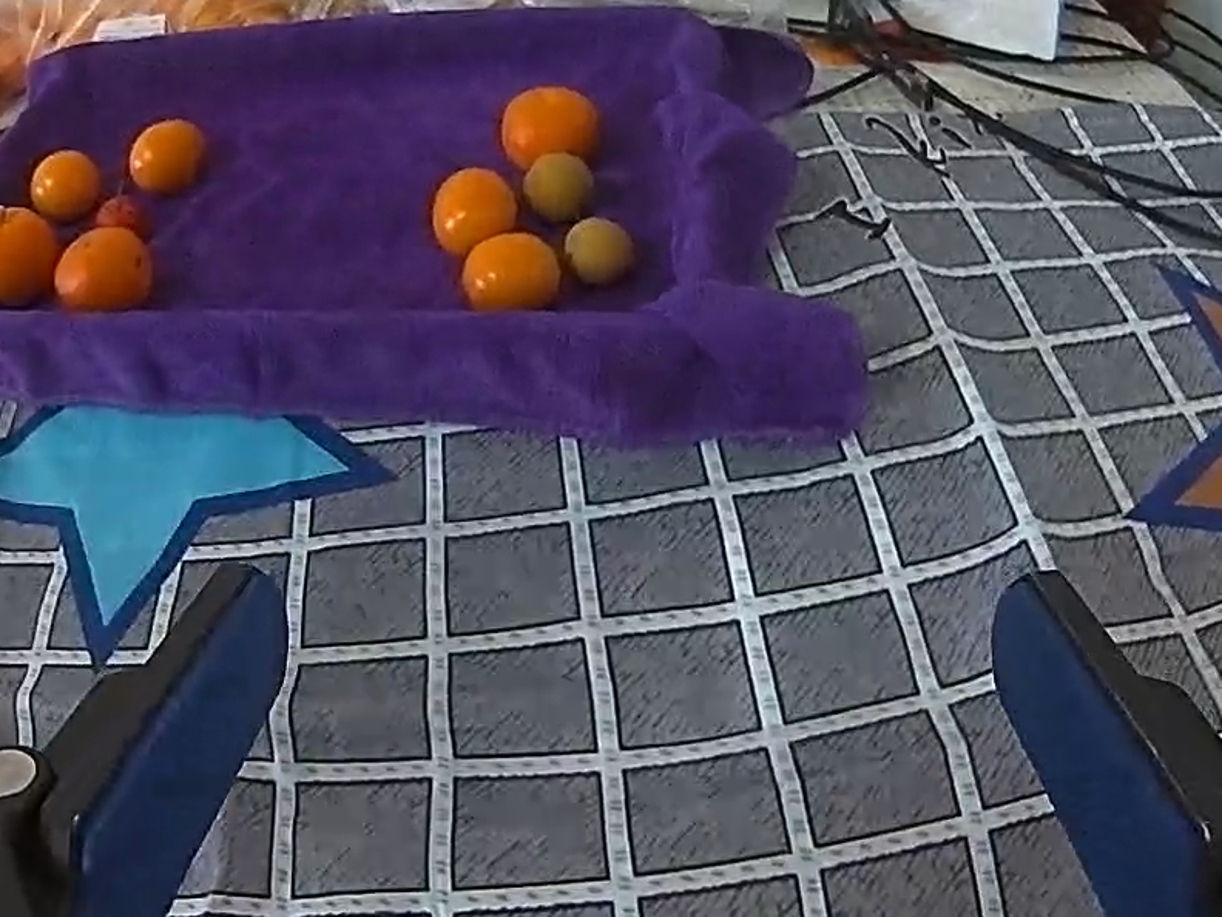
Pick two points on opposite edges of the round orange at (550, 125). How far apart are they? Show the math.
Actual span ≈ 4.0 cm
Edges: (500, 134), (597, 117)
Apparent span = √((597 - 500)² + (134 - 117)²) = 98 px
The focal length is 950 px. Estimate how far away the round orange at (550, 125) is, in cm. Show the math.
Depth = focal length · actual span / apparent span = 950 · 4.0 / 98 = 38.8 cm
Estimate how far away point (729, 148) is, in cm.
34.0
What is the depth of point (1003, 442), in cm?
27.8
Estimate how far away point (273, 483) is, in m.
0.29
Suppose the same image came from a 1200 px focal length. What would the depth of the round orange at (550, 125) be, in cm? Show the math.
Depth = focal length · actual span / apparent span = 1200 · 4.0 / 98 = 49.0 cm
